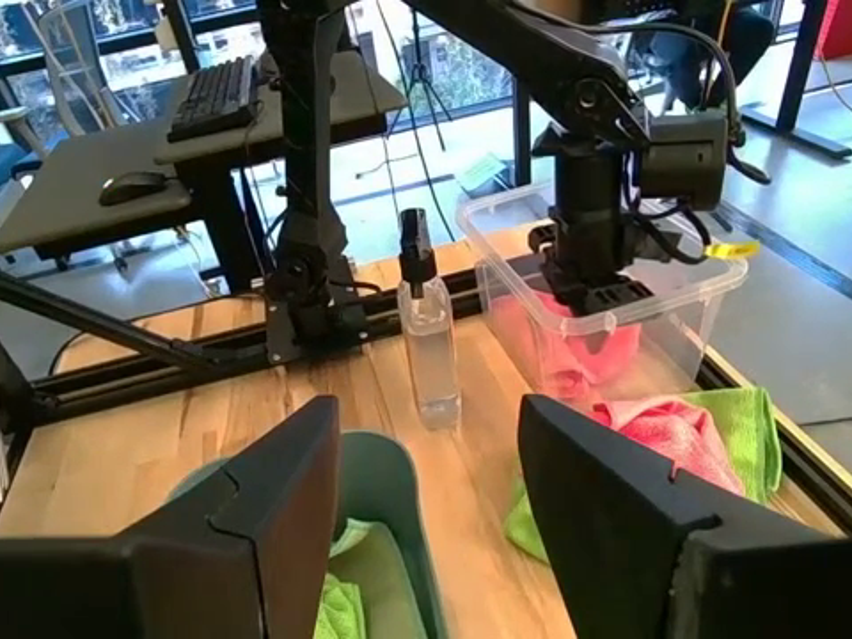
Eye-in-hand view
How far to go forward till I'm level with the pink towel located at x=662, y=423?

around 30.6 cm

Q: lateral offset of the pink towel located at x=662, y=423 from the end effector's fingertips.

21.3 cm to the right

In the wrist cam view, is the pink towel located at x=662, y=423 up or down from where the gripper points, and by how much?

18.5 cm down

